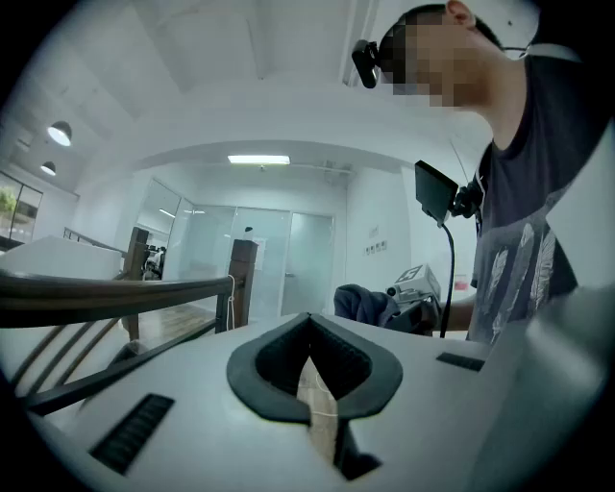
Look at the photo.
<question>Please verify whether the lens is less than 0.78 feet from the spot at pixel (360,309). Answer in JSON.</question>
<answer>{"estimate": true}</answer>
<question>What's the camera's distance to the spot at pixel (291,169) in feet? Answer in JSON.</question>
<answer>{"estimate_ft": 10.1}</answer>
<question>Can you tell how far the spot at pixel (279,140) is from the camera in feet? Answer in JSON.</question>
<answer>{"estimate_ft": 3.5}</answer>
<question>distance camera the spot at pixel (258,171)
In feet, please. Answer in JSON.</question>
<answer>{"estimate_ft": 10.0}</answer>
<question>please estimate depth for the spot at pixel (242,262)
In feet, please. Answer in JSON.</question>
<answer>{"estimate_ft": 3.1}</answer>
